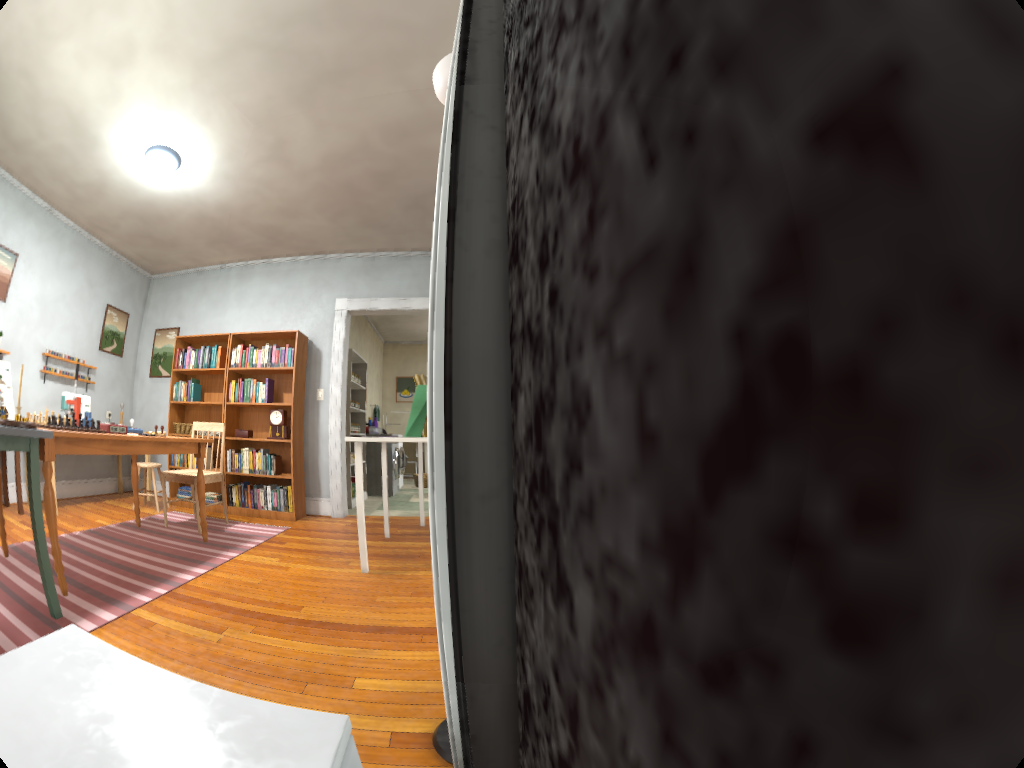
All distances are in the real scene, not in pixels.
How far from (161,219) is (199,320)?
1.349 metres

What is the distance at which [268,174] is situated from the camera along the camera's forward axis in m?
2.221

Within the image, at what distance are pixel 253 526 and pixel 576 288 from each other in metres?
3.465

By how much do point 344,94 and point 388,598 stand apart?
2787 mm

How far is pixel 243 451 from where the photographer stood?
300.3cm

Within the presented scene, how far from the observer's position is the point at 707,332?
11.1 cm

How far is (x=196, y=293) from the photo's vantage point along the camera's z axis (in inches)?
132.27

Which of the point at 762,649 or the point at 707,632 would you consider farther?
the point at 707,632

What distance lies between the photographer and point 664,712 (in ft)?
0.356

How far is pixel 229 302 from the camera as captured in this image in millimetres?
3425

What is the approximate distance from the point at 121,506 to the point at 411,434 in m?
3.323

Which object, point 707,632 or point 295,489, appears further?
point 295,489

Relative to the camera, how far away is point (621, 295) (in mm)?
176

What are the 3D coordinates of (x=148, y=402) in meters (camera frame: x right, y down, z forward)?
(-4.328, 0.220, 3.081)

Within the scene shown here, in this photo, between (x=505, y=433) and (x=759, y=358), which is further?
(x=505, y=433)

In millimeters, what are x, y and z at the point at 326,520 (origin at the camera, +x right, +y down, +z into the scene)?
(-1749, 1287, 3155)

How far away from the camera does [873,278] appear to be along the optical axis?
50 millimetres

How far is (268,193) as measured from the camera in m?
2.450

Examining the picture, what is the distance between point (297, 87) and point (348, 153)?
2.324 ft

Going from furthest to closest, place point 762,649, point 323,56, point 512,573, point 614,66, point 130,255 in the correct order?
point 130,255 > point 323,56 > point 512,573 > point 614,66 > point 762,649

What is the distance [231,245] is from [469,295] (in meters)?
4.113

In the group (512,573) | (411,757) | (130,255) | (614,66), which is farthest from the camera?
(130,255)

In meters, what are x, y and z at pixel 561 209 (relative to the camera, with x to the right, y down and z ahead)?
(0.038, -0.134, 0.271)
